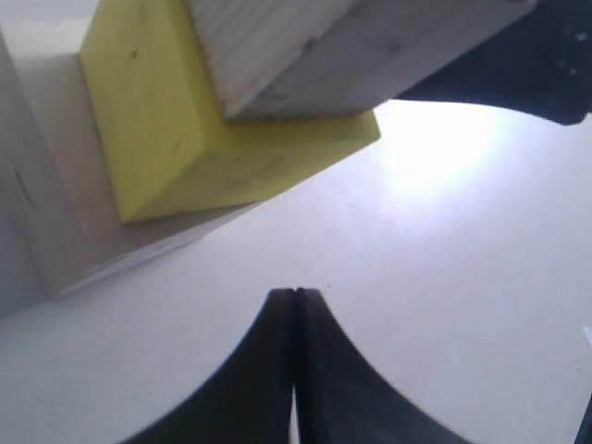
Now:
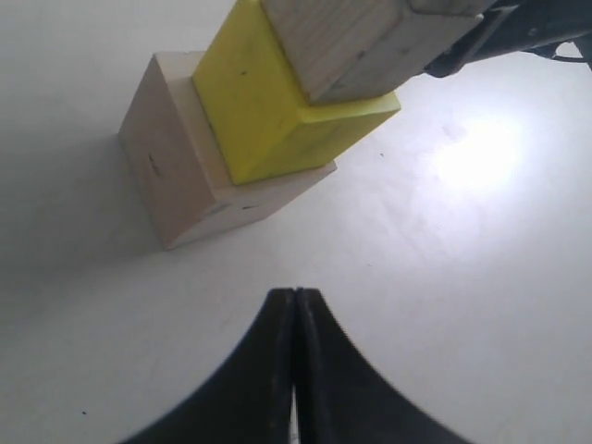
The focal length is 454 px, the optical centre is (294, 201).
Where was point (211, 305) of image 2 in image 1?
[122, 366]
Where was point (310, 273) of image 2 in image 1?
[257, 303]
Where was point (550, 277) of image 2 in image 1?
[526, 275]
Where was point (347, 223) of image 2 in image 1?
[303, 234]
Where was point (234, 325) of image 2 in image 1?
[155, 387]
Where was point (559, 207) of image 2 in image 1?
[533, 194]
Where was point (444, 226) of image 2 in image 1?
[415, 226]
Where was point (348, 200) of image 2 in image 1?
[304, 204]
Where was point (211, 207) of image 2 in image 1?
[95, 262]
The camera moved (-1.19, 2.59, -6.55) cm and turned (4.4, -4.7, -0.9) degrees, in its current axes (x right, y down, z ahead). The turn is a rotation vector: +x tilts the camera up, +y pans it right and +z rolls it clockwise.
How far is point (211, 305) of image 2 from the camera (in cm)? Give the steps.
Same point in image 1: (122, 366)
Lens distortion: small
Corrected for the turn = (122, 366) rotated by (-4.4, 4.7, 0.9) degrees = (156, 399)
Parallax in y = 399 - 305 = 94 px
Pixels from centre = 399 - 201 = 198 px
Depth = (focal length * move down - pixels from centre * move ahead) / parallax = (454 * 2.59 - 198 * (-6.55)) / 94 = (1175.86 - (-1296.9)) / 94 = 2472.76 / 94 = 26.3 cm
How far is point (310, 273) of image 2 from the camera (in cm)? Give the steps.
Same point in image 1: (257, 303)
Lens distortion: small
Corrected for the turn = (257, 303) rotated by (-4.4, 4.7, 0.9) degrees = (292, 340)
Parallax in y = 340 - 273 = 67 px
Pixels from centre = 340 - 201 = 139 px
Depth = (focal length * move down - pixels from centre * move ahead) / parallax = (454 * 2.59 - 139 * (-6.55)) / 67 = (1175.86 - (-910.45)) / 67 = 2086.31 / 67 = 31.1 cm
